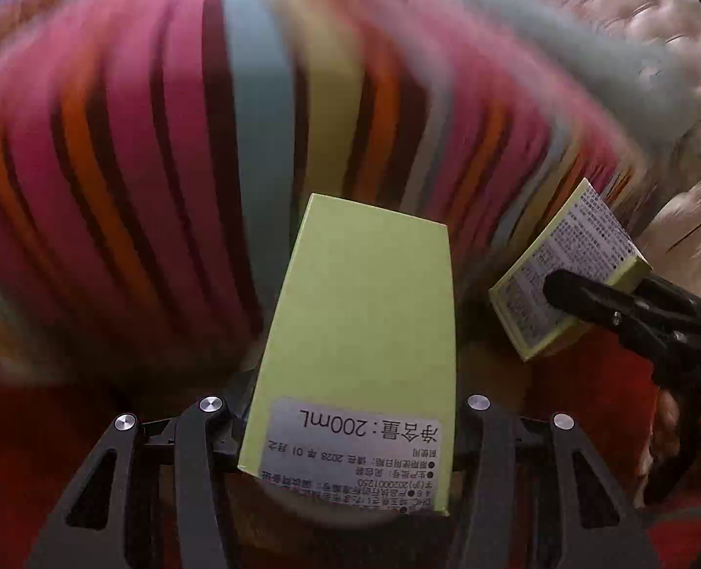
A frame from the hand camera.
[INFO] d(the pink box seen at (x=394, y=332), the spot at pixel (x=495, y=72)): not in frame
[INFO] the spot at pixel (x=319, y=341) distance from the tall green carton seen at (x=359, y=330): 0.011 meters
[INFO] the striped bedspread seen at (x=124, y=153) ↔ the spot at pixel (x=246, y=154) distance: 0.071 meters
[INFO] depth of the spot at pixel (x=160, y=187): 0.142 meters
